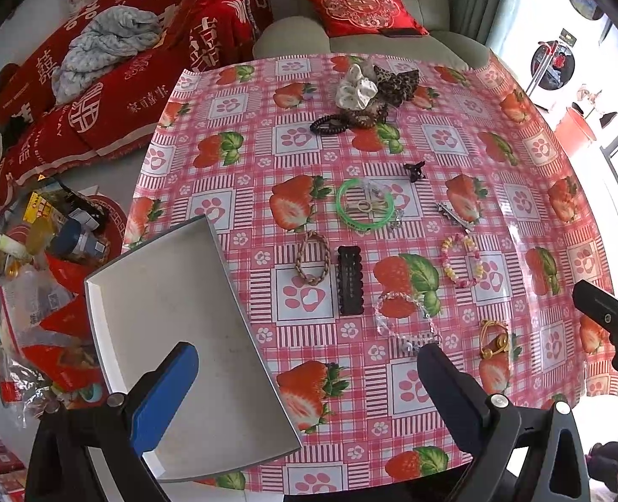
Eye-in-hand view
Out of the surface at x=134, y=168 and the surface at x=160, y=167, closest to the camera is the surface at x=160, y=167.
Along the camera's viewing axis, the surface at x=521, y=245 is 0.31 m out.
The distance from the camera to the surface at x=243, y=426 comes out to 0.24 m.
The range from the camera to the surface at x=410, y=367 is 0.27 m.
